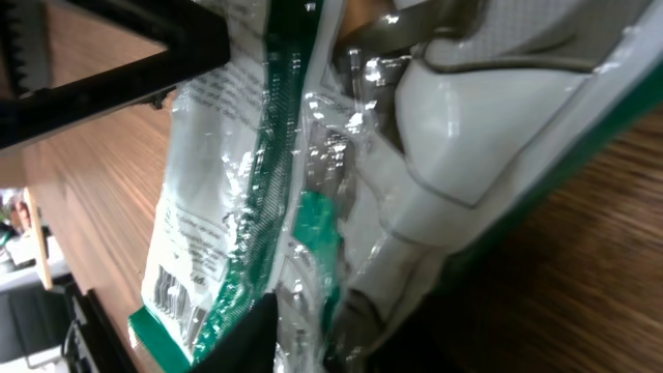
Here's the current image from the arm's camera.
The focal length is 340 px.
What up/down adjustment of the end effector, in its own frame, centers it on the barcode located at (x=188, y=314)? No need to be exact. down 4 centimetres
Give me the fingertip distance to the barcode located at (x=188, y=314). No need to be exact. around 8 centimetres
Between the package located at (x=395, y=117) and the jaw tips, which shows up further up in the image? the package located at (x=395, y=117)
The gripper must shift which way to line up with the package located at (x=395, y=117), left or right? right
